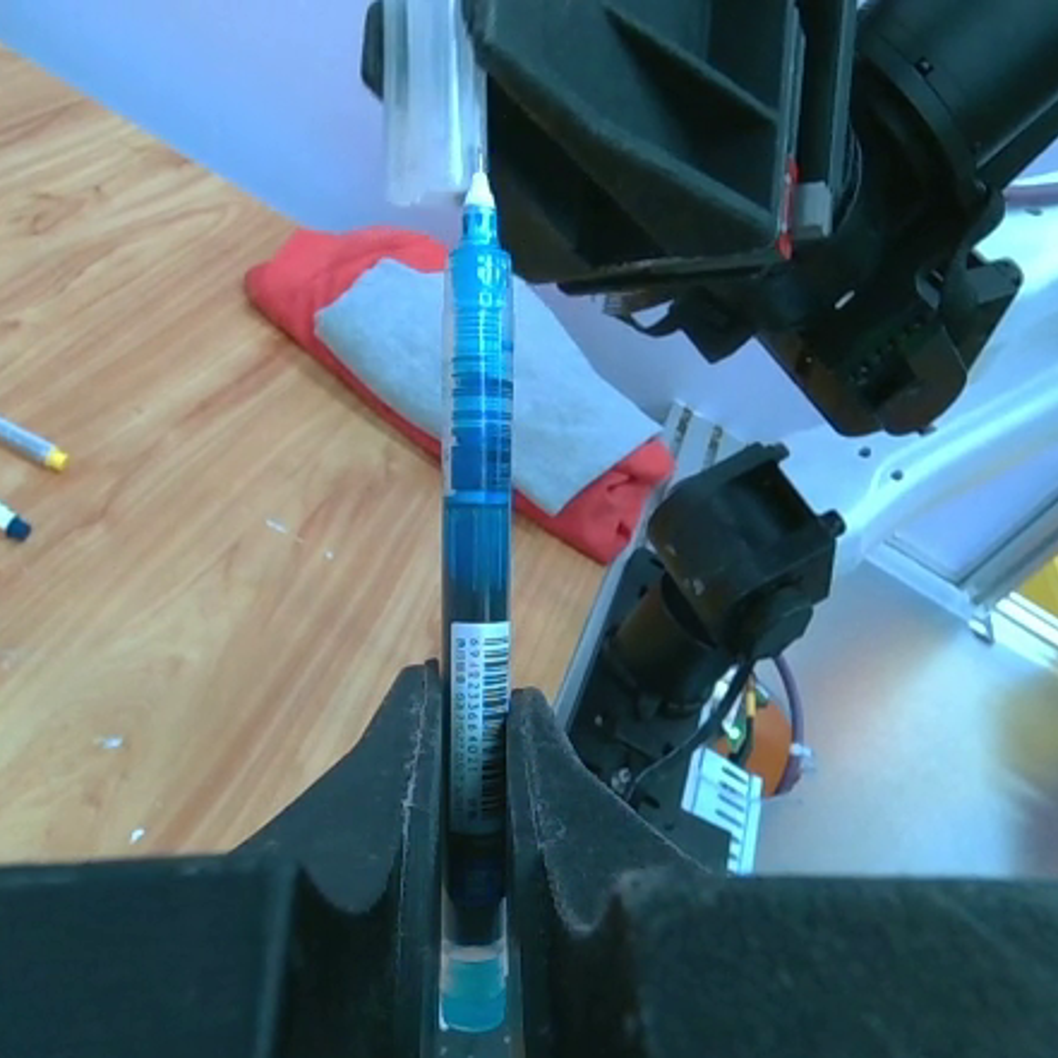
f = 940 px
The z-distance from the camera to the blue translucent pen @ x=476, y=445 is 12.7 centimetres.
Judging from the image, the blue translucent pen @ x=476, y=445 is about 11.7 centimetres long.
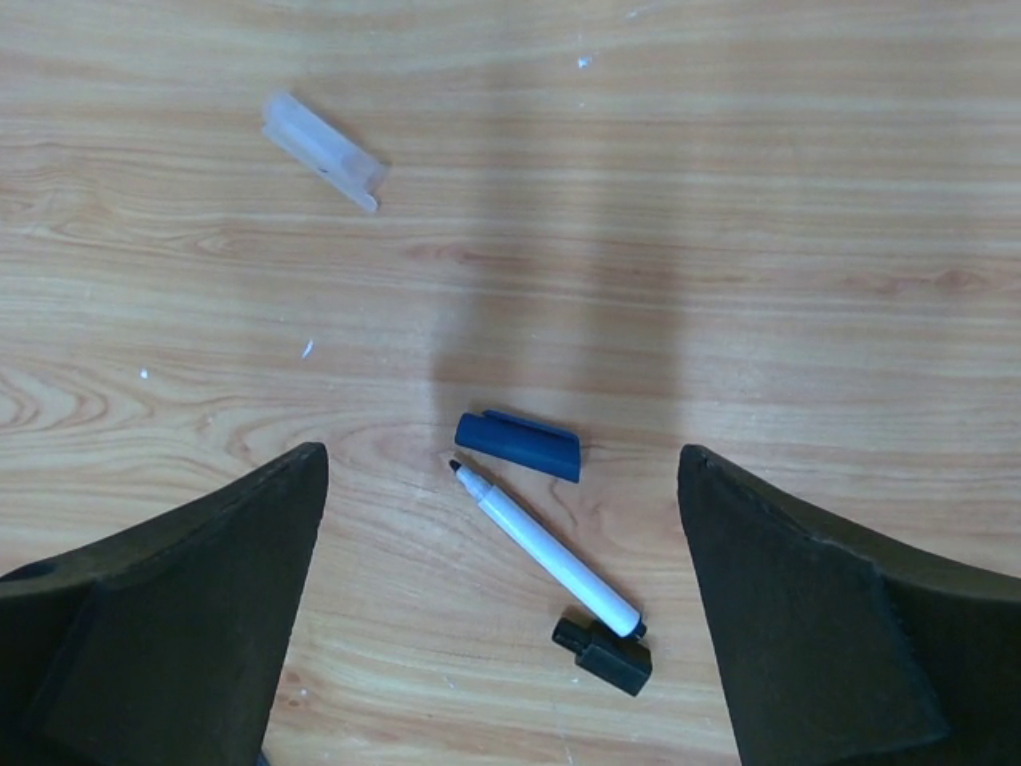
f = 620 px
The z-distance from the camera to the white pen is 20.5 centimetres.
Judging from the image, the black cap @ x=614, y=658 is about 3.5 centimetres long.
